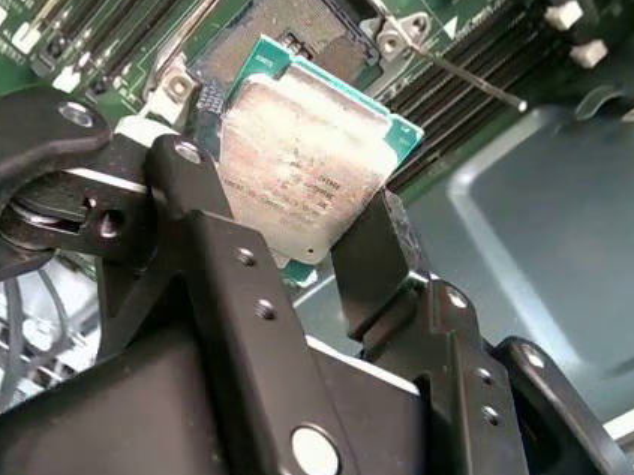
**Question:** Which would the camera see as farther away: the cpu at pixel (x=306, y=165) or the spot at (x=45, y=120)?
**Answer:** The cpu at pixel (x=306, y=165)

